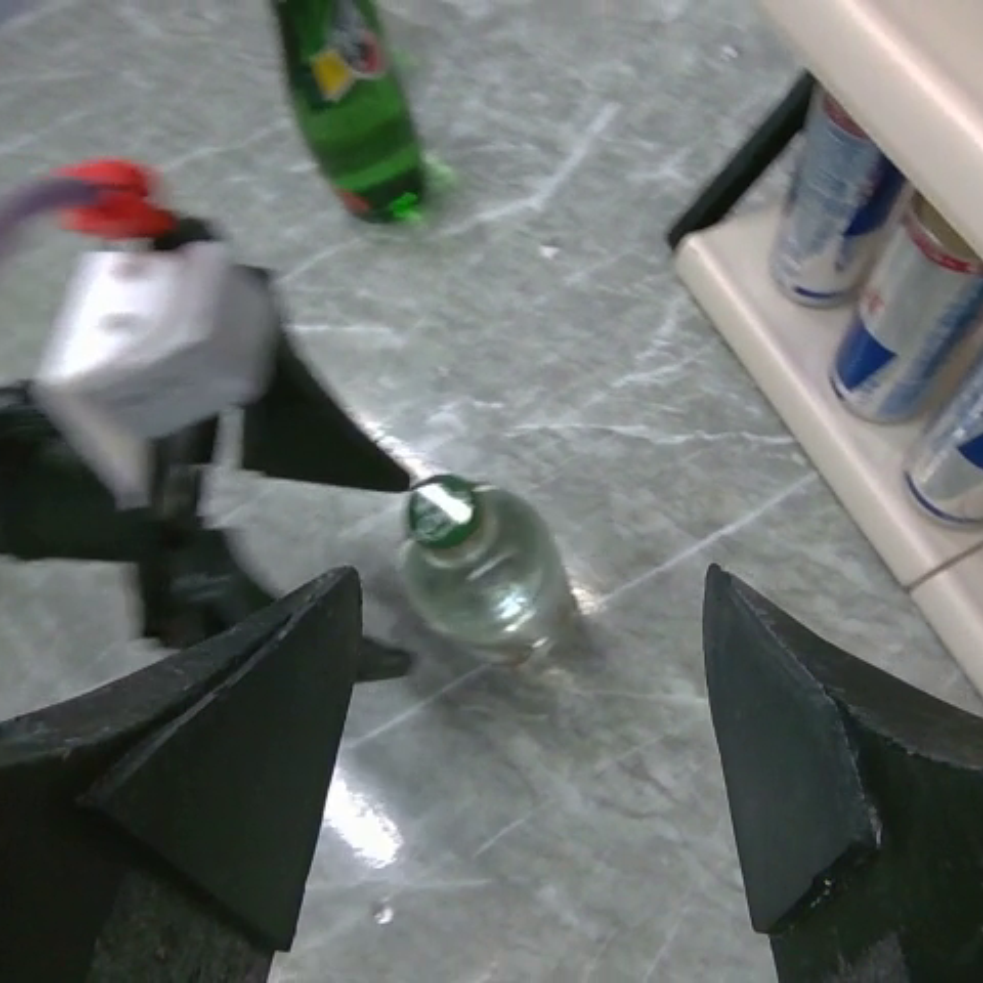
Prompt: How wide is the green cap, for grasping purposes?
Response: About 25 mm

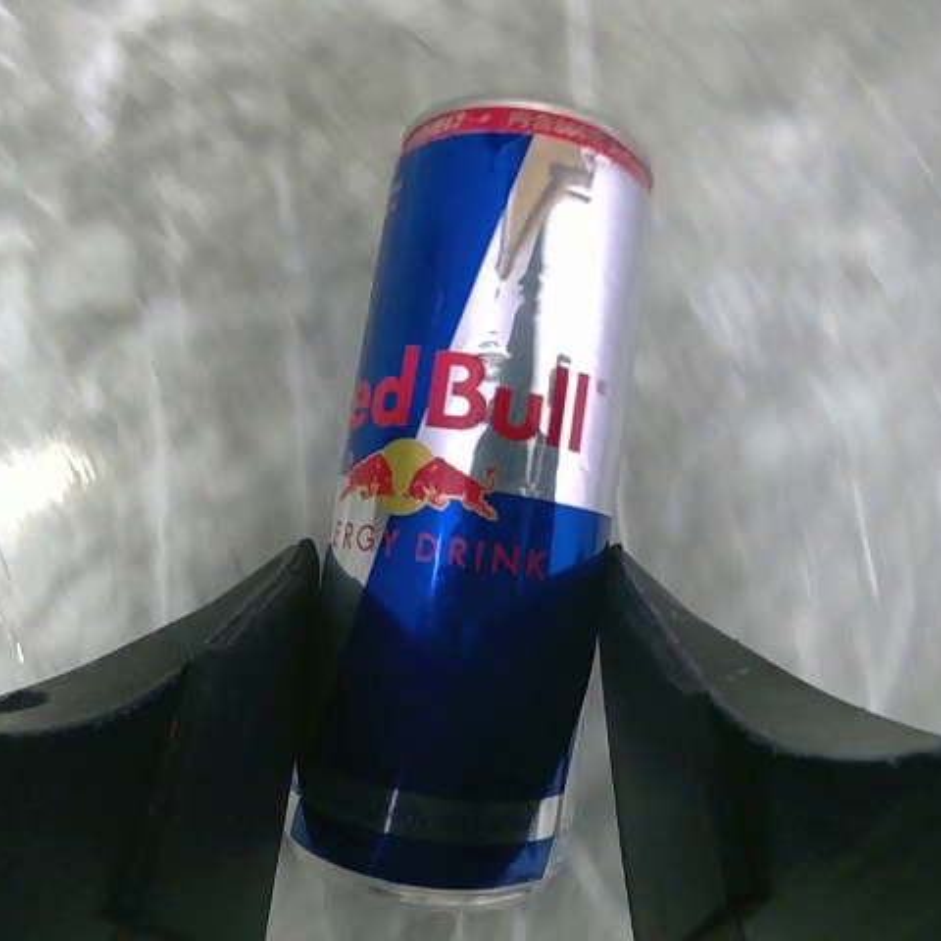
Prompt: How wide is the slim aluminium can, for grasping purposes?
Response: About 48 mm

